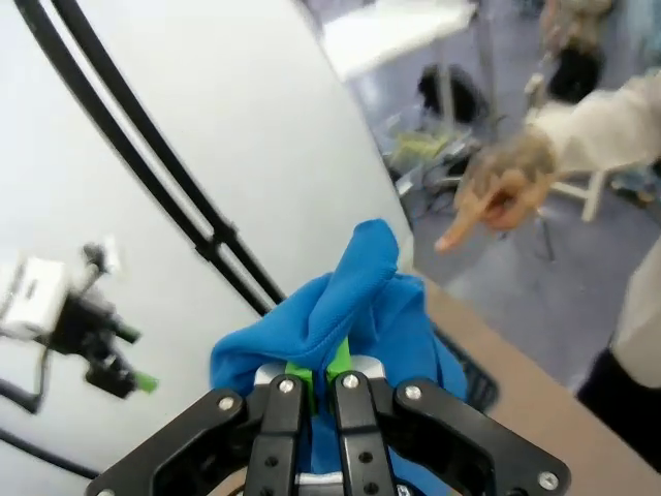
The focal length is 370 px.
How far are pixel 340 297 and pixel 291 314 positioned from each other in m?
0.019

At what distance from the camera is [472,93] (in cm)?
205.7

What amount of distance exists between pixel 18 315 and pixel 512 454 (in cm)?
37.6

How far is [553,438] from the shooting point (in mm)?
423

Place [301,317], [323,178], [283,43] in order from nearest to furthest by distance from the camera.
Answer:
[301,317] < [283,43] < [323,178]

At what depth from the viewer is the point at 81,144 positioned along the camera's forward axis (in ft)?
1.761

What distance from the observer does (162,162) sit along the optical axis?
42.3 centimetres

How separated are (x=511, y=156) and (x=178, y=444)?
14.63 inches

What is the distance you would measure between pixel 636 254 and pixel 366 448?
6.354ft

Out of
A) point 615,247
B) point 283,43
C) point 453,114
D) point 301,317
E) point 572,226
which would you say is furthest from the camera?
point 453,114

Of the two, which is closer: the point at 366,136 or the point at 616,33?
the point at 366,136

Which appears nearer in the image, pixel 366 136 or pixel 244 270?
pixel 244 270

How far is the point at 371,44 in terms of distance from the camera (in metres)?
1.412

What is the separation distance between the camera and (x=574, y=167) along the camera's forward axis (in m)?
0.367

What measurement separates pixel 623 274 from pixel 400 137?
1.452 m

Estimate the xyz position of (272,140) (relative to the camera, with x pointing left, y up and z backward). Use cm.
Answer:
(15.3, 30.0, -92.9)

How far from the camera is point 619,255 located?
140.7cm

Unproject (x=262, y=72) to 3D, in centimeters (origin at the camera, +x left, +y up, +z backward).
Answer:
(16.8, 45.0, -83.7)

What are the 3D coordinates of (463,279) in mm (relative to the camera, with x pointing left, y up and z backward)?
(-594, -102, -1635)

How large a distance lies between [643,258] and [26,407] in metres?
2.098

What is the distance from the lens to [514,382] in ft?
1.627

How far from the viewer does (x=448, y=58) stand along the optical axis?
280.8cm

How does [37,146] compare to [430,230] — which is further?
[430,230]
